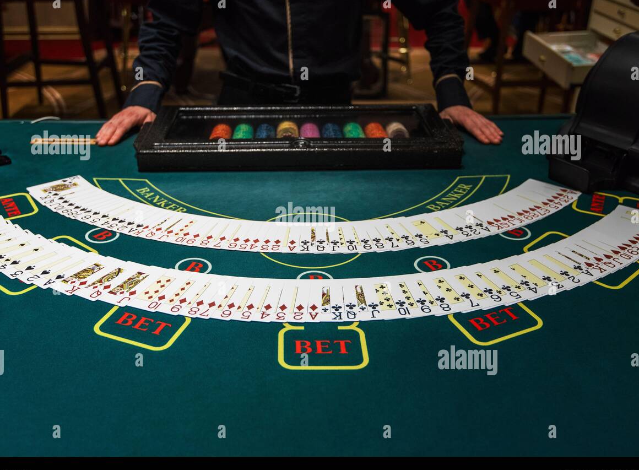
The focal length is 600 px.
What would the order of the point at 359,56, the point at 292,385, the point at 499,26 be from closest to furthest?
the point at 292,385, the point at 359,56, the point at 499,26

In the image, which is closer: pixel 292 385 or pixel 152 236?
pixel 292 385

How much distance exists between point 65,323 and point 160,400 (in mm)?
294

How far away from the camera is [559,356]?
39.8 inches

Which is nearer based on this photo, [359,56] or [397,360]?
[397,360]

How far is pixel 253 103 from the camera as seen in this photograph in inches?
95.8

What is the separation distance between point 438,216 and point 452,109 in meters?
0.69

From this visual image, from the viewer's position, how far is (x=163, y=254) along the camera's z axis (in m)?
1.32

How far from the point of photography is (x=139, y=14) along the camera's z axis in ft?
20.0

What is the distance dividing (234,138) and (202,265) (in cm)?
62

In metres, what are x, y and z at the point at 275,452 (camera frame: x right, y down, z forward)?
(-0.06, 0.30, 0.83)

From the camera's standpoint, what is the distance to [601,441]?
0.85 metres

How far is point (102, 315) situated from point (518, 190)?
3.53 ft

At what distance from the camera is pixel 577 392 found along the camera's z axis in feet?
3.08

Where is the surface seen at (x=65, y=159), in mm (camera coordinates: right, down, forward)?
(-764, -227, 1804)

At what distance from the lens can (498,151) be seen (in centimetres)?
185

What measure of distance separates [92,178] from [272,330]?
2.88 ft

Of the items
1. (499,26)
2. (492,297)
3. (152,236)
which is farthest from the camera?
(499,26)

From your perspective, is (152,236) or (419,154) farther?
(419,154)

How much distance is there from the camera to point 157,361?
99cm

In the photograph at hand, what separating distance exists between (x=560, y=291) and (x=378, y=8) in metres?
4.54

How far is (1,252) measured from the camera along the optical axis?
1.32 m

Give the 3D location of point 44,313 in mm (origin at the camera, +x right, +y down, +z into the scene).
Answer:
(-515, 147, 1116)
